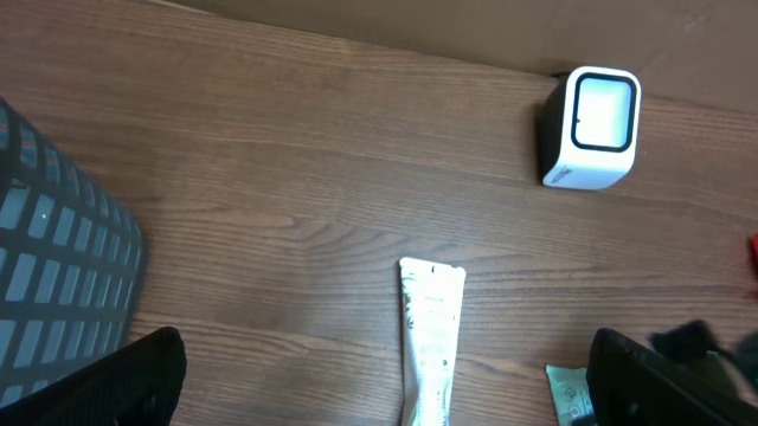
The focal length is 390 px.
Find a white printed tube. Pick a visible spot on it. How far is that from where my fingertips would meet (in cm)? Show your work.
Where the fingertips would meet: at (377, 350), depth: about 9.5 cm
White printed tube: at (432, 279), depth: about 42.0 cm
Ahead = object depth - fingertip depth = 42.0 - 9.5 = 32.5 cm
Right of the fingertips: about 5.7 cm
Down from the fingertips: about 3.8 cm
Distance = sqrt(ahead^2 + right^2 + down^2) = sqrt(32.5^2 + 5.7^2 + 3.8^2) = 33.2 cm
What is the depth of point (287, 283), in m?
0.41
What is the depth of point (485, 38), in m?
0.49
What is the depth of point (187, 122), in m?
0.46
